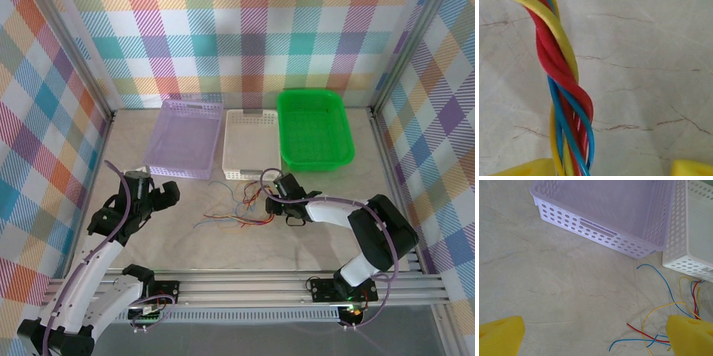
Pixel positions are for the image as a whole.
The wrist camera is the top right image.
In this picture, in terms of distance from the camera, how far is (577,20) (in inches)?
4.02

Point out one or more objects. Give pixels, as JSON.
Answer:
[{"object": "cables", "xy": [568, 105]}]

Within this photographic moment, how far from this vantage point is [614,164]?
0.328 ft

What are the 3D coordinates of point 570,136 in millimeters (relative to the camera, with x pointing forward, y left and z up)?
(79, 7, -14)

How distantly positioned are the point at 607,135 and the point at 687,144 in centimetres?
2.9

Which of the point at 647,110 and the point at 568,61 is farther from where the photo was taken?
the point at 647,110

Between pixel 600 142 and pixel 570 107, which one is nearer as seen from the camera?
pixel 570 107

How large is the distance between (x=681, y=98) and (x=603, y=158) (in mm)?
37

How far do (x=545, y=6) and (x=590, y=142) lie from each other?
0.140 ft

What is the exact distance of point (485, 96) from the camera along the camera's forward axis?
11.7cm

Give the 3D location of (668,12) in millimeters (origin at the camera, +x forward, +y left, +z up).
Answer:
(91, -26, 27)

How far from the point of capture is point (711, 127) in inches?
3.49

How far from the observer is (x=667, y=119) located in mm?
93

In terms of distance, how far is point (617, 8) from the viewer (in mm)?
97

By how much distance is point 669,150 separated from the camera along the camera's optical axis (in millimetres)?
93

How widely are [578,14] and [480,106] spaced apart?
0.059 m

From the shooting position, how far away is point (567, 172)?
83 millimetres

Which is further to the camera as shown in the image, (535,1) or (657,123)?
(657,123)
